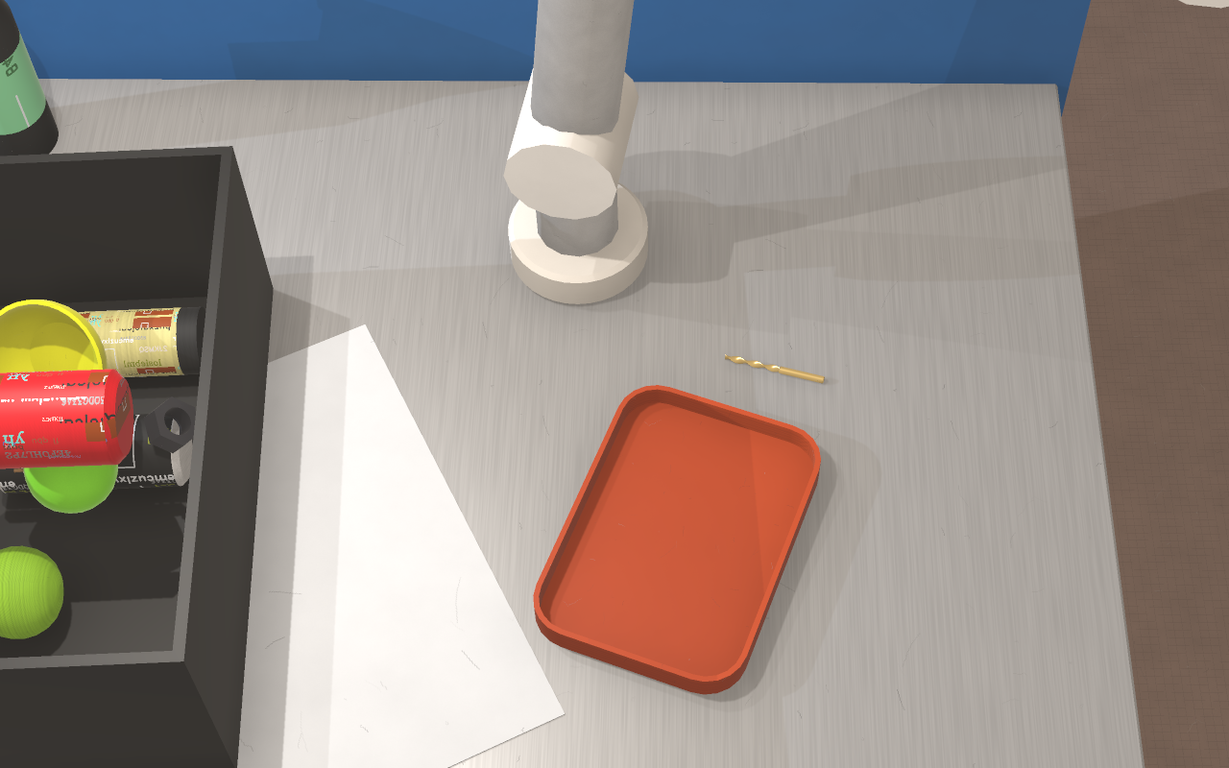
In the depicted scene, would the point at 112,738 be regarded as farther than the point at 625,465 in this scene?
No

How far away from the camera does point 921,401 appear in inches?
57.11

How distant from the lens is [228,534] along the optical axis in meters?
1.305

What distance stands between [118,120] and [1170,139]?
132.8 cm

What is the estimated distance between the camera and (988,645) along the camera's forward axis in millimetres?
1340

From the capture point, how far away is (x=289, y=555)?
1391 millimetres

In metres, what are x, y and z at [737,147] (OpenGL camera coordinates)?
(0.101, 0.193, -1.591)

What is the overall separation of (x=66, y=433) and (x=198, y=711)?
0.650 ft

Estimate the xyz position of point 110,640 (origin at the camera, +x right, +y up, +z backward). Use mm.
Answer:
(-349, -178, -1353)

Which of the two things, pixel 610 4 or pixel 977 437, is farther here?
pixel 977 437

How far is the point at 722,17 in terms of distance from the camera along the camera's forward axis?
1567 mm

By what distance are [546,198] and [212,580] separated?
1.219ft

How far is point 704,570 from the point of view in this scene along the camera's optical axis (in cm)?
137.3

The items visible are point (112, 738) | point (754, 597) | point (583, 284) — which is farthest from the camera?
point (583, 284)

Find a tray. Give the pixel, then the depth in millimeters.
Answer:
[678,539], 1388 millimeters

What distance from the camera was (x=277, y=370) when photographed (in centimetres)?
147.9

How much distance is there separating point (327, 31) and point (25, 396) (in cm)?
47.4

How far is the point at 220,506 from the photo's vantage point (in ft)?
4.213
